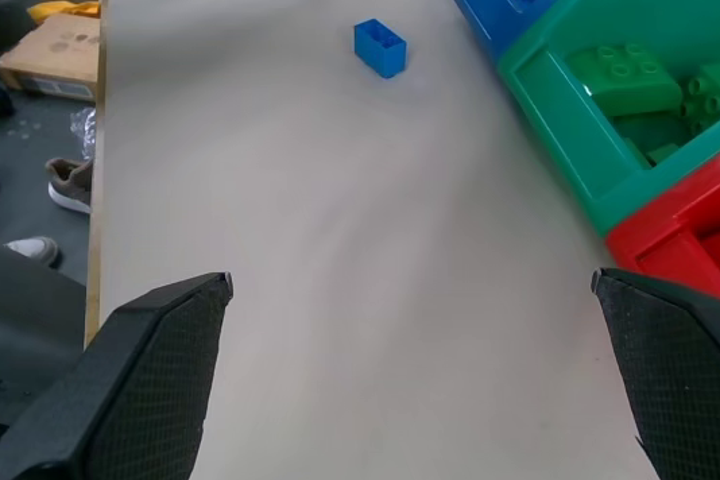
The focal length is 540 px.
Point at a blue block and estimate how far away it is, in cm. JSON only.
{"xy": [378, 47], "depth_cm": 31.5}
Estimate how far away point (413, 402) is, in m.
0.208
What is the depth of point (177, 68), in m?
0.335
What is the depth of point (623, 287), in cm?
9.4
